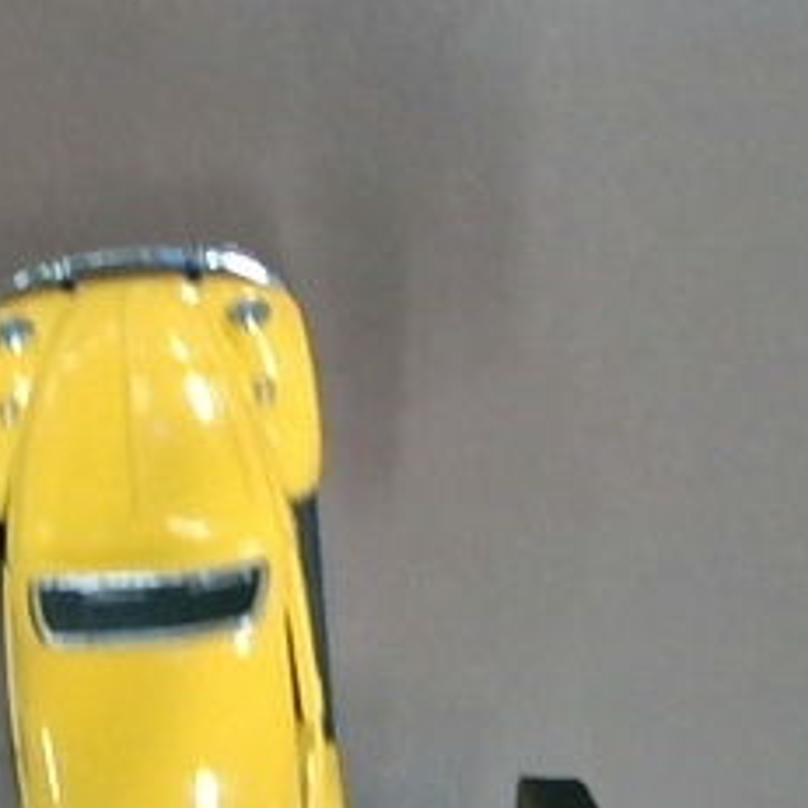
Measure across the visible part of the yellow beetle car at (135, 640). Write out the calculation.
Real span ≈ 4.0 cm
Edge pixels: (8, 652), (322, 624)
Apparent span = sqrt((322 - 8)^2 + (652 - 624)^2) = 315 px
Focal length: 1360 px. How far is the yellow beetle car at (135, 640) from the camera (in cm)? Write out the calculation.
Depth = focal length * real span / apparent span = 1360 * 4.0 / 315 = 17.3 cm
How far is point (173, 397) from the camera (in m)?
0.169
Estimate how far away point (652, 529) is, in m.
0.199
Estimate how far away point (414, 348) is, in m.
0.194
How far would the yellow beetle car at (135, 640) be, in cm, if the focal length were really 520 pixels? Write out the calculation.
Depth = focal length * real span / apparent span = 520 * 4.0 / 315 = 6.6 cm
